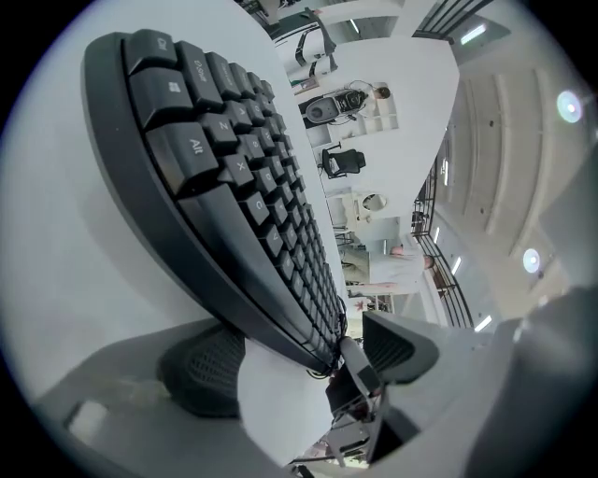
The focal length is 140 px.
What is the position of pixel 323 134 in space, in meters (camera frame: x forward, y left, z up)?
(2.488, -0.429, 2.235)

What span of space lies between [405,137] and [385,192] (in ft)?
4.170

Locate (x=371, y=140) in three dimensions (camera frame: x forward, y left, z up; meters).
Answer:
(2.252, -1.344, 2.009)

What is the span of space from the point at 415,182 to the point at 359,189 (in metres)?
1.323

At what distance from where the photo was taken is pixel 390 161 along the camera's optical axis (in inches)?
94.93

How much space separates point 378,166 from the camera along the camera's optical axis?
100.82 inches

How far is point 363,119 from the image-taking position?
6.639ft

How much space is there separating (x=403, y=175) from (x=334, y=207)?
175.9 centimetres

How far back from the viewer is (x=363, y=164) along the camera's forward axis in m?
2.528

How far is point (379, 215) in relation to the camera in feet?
10.836

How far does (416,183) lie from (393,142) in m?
1.073

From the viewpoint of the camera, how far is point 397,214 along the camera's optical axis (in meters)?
3.158

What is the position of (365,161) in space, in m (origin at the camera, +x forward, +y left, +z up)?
(2.557, -1.309, 1.701)

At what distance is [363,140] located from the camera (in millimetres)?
2294

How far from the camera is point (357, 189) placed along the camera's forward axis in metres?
3.044

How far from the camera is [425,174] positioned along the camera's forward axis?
2.332 metres

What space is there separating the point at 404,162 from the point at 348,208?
1.575 meters
